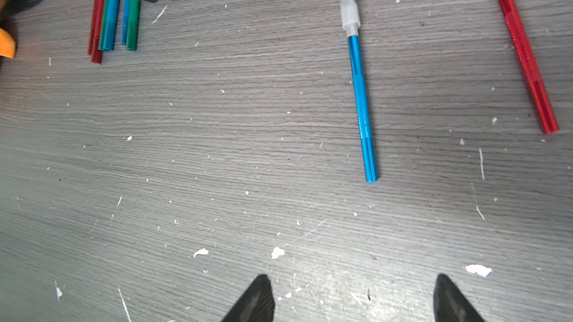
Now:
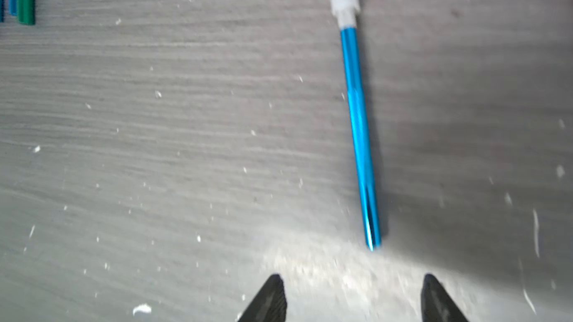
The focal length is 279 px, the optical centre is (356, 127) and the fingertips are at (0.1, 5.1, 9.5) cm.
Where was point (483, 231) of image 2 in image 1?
[446, 165]
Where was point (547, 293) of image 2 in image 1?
[491, 204]
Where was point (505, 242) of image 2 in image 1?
[461, 172]
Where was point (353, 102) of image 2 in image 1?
[356, 84]
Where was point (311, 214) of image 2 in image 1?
[328, 166]
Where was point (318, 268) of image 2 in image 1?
[332, 204]
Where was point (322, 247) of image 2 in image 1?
[335, 189]
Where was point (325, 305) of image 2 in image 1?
[338, 231]
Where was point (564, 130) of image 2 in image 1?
[495, 93]
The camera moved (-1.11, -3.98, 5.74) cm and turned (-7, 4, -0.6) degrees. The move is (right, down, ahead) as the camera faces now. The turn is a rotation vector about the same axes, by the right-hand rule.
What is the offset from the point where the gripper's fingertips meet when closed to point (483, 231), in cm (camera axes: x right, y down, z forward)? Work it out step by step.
Match in image 1: (446, 165)
Lens distortion: small
Without the rotation = (446, 165) rotated by (7, -4, 0.6) degrees = (424, 131)
Shift in y = 131 - 231 = -100 px
Pixels from centre = 131 - 127 = 4 px
Depth = (focal length * move down - pixels from centre * move ahead) / shift = (279 * (-3.98) - 4 * 5.74) / (-100) = (-1110.42 - 22.96) / (-100) = -1133.38 / (-100) = 11.3 cm
Right of the camera: about 5.1 cm
Down from the camera: about 3.9 cm
From the fingertips = (right, down, depth) - fingertips = (5.1, 3.9, 11.3) - (0.1, 5.1, 9.5) = (5.0, -1.2, 1.8) cm
Is that point where the fingertips would close? no
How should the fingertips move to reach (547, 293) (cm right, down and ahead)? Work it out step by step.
Match in image 1: (491, 204)
Lens distortion: small
Without the rotation = (491, 204) rotated by (7, -4, 0.6) degrees = (464, 168)
Shift in y = 168 - 293 = -125 px
Pixels from centre = 168 - 127 = 41 px
Depth = (focal length * move down - pixels from centre * move ahead) / shift = (279 * (-3.98) - 41 * 5.74) / (-125) = (-1110.42 - 235.34) / (-125) = -1345.76 / (-125) = 10.8 cm
Right of the camera: about 7.4 cm
Down from the camera: about 6.0 cm
From the fingertips = (right, down, depth) - fingertips = (7.4, 6.0, 10.8) - (0.1, 5.1, 9.5) = (7.3, 0.9, 1.3) cm
Is that point where the fingertips would close? no
